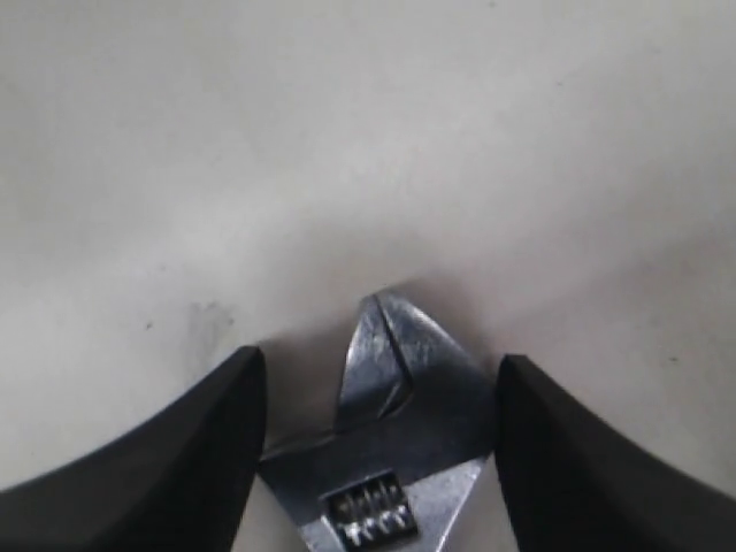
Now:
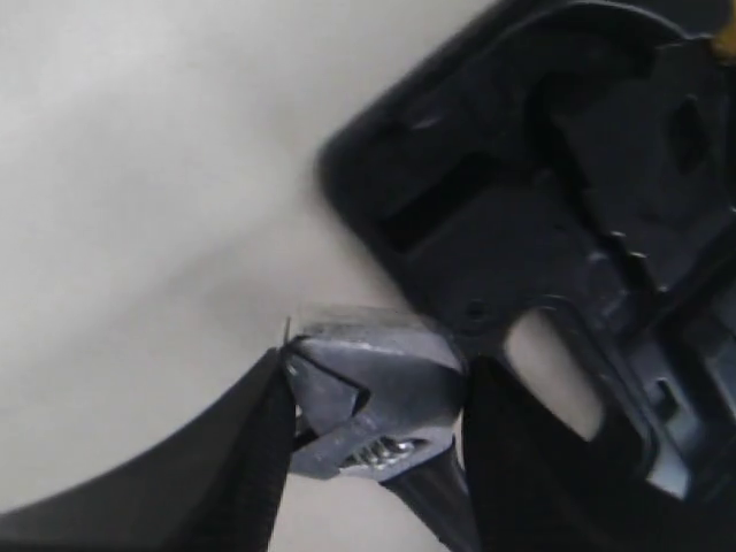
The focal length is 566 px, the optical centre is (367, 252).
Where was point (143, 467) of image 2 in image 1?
on the gripper
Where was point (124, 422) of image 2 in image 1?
out of view
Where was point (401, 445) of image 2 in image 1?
moved
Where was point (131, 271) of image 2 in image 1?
out of view
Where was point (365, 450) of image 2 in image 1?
moved
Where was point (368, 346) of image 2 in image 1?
moved
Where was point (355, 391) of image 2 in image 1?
moved
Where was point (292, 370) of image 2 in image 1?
on the gripper
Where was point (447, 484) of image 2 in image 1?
moved
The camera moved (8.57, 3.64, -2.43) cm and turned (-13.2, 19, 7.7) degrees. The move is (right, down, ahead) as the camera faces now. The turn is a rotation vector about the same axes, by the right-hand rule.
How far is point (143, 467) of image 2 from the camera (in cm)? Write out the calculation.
In image 1: it moves with the camera, so can't triangulate
Estimated depth ≈ 7.1 cm
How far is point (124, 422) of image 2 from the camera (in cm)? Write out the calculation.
In image 1: out of view, so can't triangulate
Estimated depth ≈ 18.1 cm
